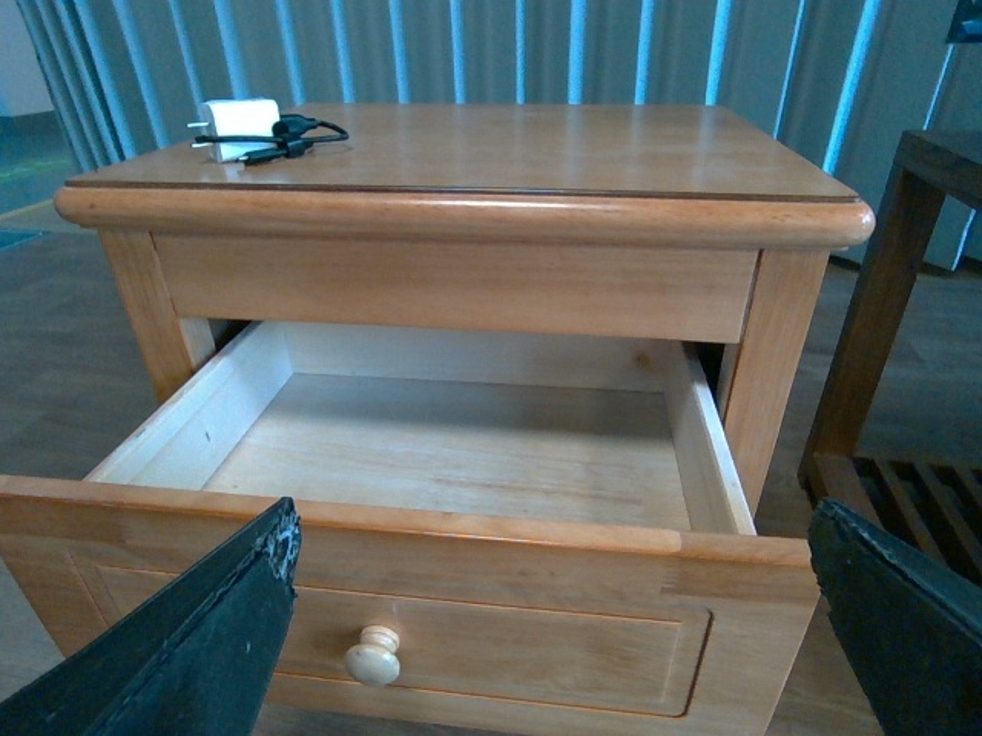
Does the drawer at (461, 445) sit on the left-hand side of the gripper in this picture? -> Yep.
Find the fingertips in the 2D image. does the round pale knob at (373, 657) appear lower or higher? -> Lower.
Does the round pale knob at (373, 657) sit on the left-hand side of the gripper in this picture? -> Yep.
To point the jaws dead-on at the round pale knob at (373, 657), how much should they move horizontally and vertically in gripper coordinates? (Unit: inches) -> Left: 2.4in, then down: 6.7in.
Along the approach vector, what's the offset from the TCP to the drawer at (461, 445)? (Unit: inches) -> 11.8in.
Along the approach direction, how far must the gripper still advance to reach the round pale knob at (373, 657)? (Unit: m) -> 0.092m.
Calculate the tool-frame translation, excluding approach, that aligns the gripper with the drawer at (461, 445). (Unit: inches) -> Left: 1.3in, then down: 8.3in.
